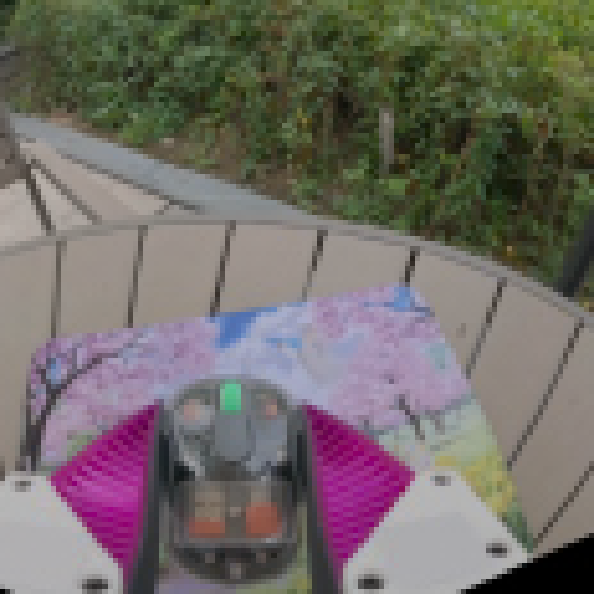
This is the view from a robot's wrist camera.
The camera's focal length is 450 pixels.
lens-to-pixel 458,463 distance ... 0.228 meters
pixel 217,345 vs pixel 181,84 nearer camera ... pixel 217,345
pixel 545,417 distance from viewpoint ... 0.246 meters
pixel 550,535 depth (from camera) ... 0.194 meters
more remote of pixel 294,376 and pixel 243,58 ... pixel 243,58
